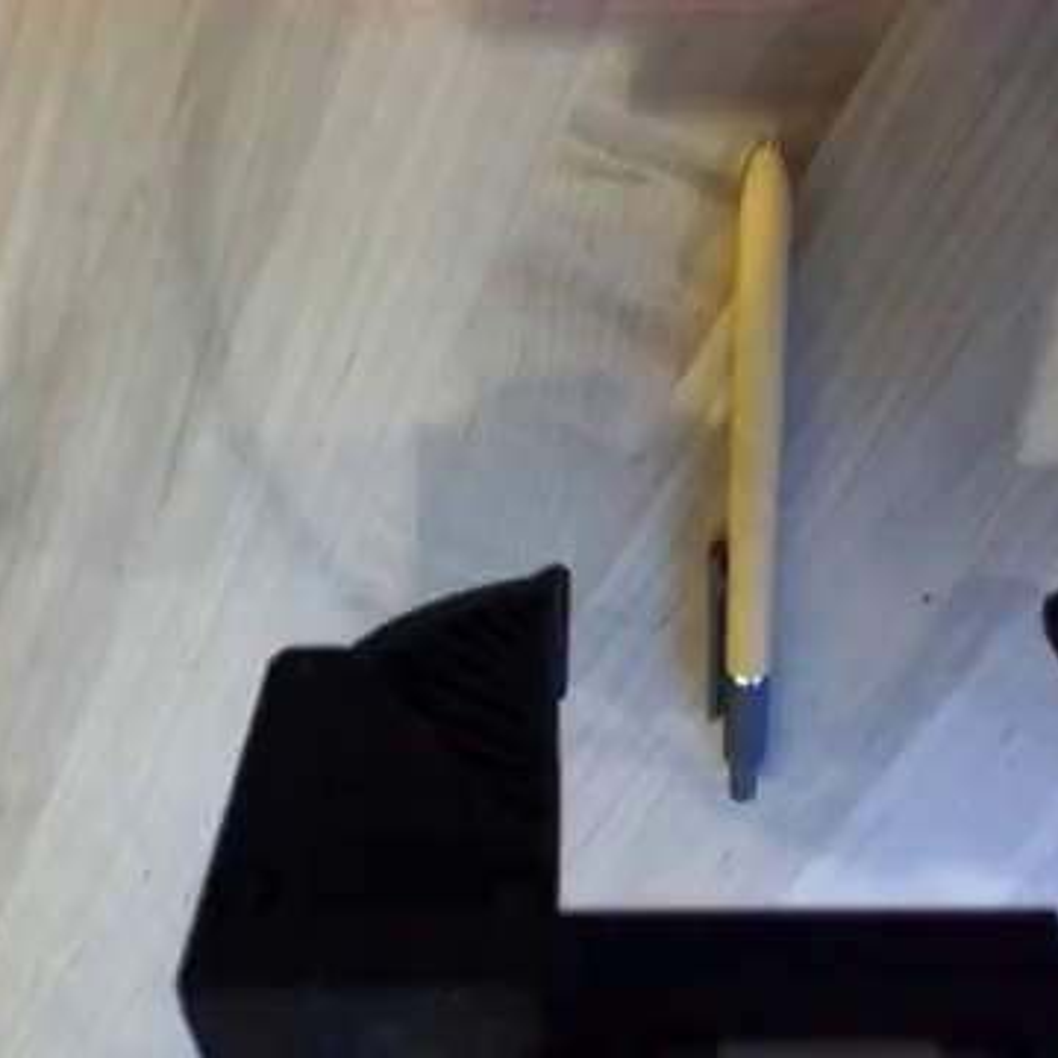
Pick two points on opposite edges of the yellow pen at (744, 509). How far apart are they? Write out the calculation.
Real size ≈ 14.7 cm
Opposite edges: (732, 797), (761, 145)
Apparent size = √((761 - 732)² + (797 - 145)²) = 653 px
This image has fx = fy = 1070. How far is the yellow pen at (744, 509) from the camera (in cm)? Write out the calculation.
Depth = focal length · real size / apparent size = 1070 · 14.7 / 653 = 24.1 cm
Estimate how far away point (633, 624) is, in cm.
25.2
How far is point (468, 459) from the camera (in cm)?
24.2
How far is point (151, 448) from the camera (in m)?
0.25
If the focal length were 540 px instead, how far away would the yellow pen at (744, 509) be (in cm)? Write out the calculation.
Depth = focal length · real size / apparent size = 540 · 14.7 / 653 = 12.2 cm
